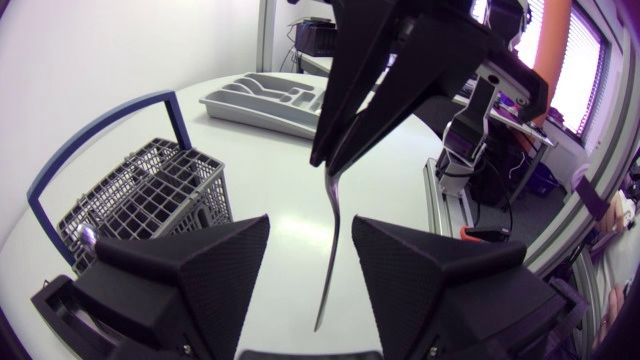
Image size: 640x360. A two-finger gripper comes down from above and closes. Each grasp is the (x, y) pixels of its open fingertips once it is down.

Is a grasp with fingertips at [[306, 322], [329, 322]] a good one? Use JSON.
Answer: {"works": true}

